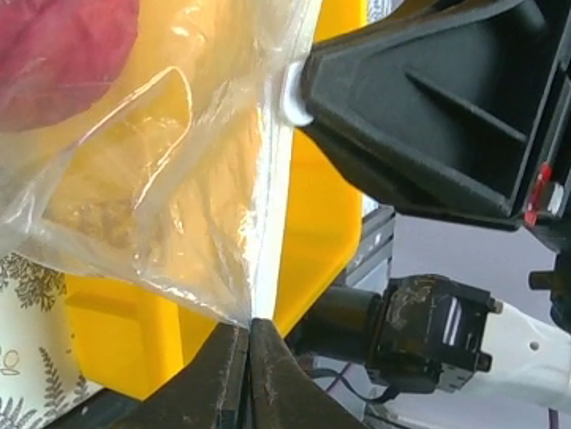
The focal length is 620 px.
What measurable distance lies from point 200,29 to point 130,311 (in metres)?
0.118

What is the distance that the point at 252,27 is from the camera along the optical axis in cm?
15.9

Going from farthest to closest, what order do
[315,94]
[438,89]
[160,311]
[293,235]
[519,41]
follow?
[293,235] > [160,311] > [519,41] > [438,89] > [315,94]

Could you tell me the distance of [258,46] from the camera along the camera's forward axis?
0.516 ft

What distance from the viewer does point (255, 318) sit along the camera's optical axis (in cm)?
13.6

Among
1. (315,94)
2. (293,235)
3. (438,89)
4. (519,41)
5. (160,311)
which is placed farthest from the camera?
(293,235)

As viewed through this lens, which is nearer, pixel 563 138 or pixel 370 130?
pixel 370 130

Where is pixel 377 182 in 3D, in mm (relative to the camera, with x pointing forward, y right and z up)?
(205, 30, 10)

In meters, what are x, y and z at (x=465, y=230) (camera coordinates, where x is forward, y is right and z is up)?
(0.762, 0.217, -0.020)

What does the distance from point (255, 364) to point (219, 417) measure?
0.025m

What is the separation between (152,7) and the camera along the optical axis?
0.169 m

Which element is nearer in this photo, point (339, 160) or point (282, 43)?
point (282, 43)

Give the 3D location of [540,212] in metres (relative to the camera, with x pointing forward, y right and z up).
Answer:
(0.196, 0.079, 0.000)

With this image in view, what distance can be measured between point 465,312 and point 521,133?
291mm

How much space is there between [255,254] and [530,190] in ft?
0.306

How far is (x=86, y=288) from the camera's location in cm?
24.9

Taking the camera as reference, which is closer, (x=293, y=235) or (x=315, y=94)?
(x=315, y=94)

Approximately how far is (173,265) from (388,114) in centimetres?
7.0

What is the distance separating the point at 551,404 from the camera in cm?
44.7

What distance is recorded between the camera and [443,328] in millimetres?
451

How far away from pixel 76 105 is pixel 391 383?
14.44 inches

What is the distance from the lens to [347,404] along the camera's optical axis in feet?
2.328

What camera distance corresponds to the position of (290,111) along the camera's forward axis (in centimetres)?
15.6
